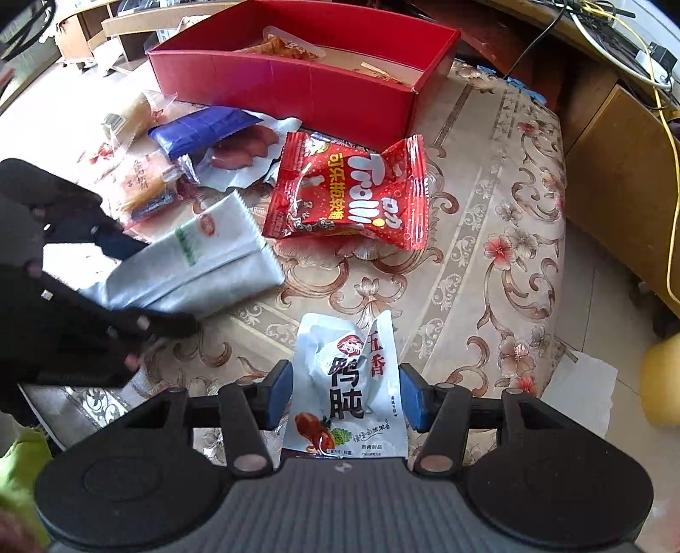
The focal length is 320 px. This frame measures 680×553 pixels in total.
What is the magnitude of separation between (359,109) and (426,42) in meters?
0.179

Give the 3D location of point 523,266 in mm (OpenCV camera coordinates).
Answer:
(134, -22, 206)

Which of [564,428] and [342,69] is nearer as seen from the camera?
[564,428]

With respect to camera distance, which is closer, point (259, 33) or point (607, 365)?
point (259, 33)

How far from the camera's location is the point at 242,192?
0.729 ft

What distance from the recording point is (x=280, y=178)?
0.637ft

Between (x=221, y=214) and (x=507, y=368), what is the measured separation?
207 mm

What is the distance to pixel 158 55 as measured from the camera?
20.6 centimetres

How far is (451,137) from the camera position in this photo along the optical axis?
0.827 feet

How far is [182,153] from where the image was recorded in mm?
191

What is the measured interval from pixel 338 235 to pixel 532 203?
0.560ft

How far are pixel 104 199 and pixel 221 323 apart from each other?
179 mm

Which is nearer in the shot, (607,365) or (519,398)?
(519,398)

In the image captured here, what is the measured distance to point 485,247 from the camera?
0.693 feet

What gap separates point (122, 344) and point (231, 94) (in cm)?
24.2

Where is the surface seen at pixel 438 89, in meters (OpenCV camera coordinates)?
(0.101, -0.218, 0.272)

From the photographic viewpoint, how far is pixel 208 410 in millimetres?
83

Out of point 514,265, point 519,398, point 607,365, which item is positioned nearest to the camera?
point 519,398

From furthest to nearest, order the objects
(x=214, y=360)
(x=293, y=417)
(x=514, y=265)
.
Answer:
(x=514, y=265) → (x=214, y=360) → (x=293, y=417)

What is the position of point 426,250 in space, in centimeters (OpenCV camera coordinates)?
(5.7, -3.1, 20.9)

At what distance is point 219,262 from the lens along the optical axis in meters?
0.180

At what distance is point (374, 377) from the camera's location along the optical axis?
0.139m

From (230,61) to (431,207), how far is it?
0.206m
